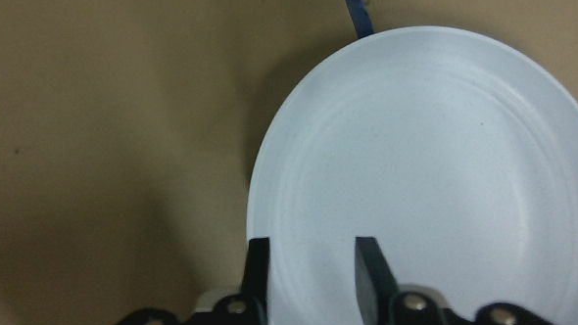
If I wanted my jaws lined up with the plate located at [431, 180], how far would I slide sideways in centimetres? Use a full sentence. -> The left/right gap between the gripper fingers and the plate located at [431, 180] measures 8.0 centimetres right.
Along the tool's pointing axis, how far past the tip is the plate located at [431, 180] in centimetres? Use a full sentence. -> The along-axis distance from the fingertips to the plate located at [431, 180] works out to 11.2 centimetres.
